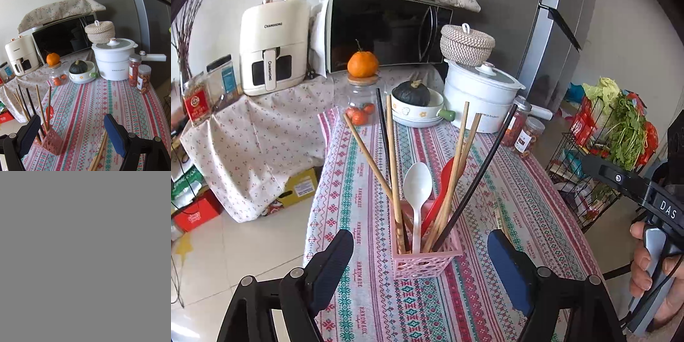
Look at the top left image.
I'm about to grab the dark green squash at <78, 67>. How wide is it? It's about 10.2 cm across.
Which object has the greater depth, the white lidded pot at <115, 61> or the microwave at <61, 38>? The microwave is further away.
